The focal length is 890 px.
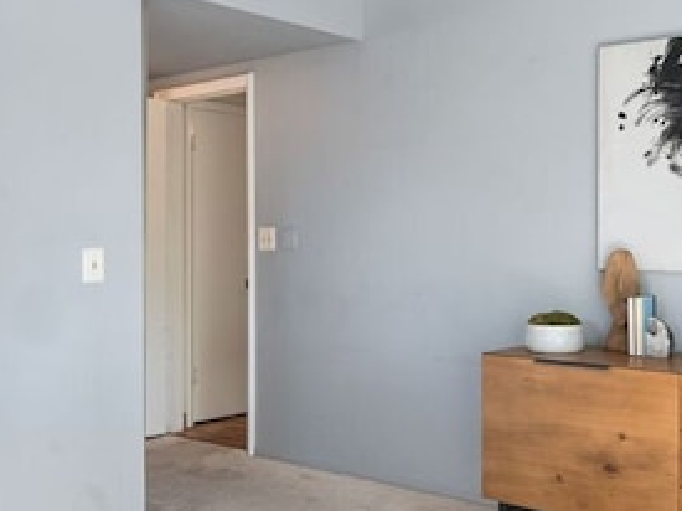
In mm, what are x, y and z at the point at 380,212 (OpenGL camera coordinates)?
(205, 212, -4369)

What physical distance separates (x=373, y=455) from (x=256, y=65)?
2198 millimetres

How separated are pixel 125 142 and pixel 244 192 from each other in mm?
2705

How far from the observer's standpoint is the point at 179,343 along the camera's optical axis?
5841 millimetres

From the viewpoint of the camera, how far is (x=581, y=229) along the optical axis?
359cm

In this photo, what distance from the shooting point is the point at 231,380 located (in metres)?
6.18

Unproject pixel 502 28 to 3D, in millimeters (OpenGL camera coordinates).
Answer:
(713, 1002, -3853)

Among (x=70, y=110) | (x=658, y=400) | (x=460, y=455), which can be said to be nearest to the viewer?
(x=658, y=400)

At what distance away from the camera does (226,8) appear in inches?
155

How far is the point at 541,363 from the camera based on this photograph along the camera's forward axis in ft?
10.6

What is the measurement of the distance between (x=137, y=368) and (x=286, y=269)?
1388 millimetres

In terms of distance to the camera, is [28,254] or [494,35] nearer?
[28,254]

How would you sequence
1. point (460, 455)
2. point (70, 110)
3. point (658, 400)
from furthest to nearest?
point (460, 455) > point (70, 110) > point (658, 400)

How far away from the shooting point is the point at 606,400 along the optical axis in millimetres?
3015

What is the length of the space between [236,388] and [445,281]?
253cm

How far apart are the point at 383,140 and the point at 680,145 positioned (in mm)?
1559

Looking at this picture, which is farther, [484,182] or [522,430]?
[484,182]

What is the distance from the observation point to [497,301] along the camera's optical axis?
3.91m

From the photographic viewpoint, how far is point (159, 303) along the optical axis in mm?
5753

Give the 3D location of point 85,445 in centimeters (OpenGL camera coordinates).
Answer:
(-90, -68, -342)

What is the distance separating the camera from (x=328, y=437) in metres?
4.63

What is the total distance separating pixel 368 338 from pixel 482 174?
104 cm
